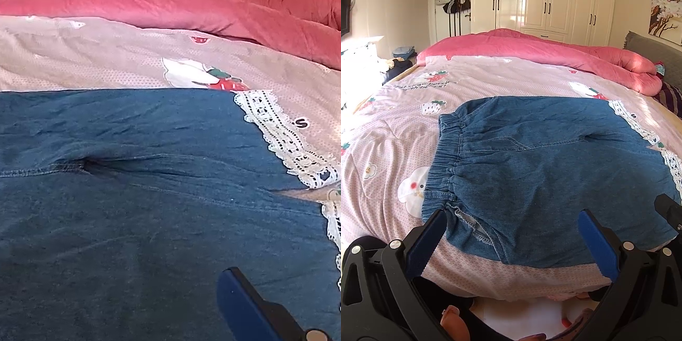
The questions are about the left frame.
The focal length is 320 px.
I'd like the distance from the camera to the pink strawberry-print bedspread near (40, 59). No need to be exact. 52 cm
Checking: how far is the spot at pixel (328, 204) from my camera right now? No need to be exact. 27 cm
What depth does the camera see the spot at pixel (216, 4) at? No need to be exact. 72 cm
